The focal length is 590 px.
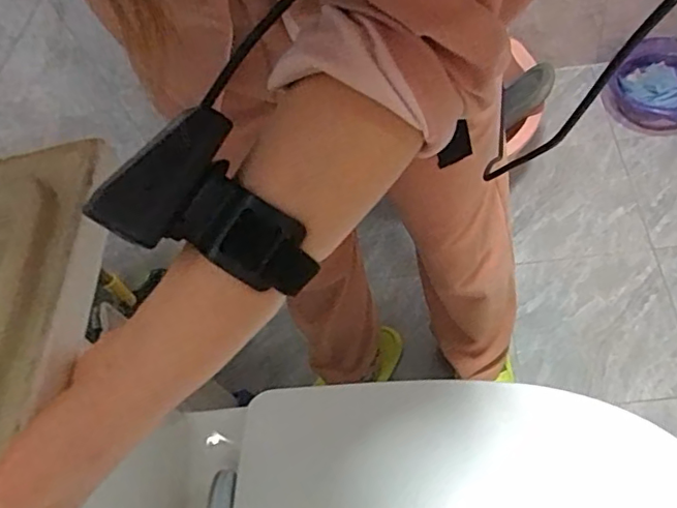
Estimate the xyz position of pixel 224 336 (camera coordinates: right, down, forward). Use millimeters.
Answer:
(-50, 37, 281)

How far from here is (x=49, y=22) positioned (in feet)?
3.08

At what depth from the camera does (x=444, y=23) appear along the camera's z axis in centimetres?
24.3

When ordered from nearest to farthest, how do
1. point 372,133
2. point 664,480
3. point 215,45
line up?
point 372,133 → point 215,45 → point 664,480

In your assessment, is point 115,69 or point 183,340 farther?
point 115,69

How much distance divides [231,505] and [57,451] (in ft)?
1.17

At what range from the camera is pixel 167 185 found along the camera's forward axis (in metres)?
0.29

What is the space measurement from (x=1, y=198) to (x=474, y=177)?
0.40 meters

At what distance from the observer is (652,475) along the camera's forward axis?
517 millimetres

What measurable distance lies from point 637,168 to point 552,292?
39.6 cm

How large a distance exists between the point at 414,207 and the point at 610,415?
307 millimetres

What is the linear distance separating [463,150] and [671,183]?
3.003ft

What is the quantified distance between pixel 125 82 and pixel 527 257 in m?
0.83

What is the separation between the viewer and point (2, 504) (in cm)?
26.2

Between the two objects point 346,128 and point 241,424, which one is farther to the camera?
point 241,424

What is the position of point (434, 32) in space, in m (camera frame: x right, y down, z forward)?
(0.041, -0.095, 0.245)

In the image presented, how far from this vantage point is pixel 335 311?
891 millimetres

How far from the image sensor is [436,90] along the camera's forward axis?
260mm

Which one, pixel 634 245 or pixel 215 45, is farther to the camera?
pixel 634 245

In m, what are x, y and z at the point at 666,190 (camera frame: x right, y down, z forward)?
(0.707, -0.136, 1.178)

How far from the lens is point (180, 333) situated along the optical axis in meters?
0.28

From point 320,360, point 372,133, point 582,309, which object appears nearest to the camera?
point 372,133

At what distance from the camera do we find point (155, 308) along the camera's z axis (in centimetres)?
28.5
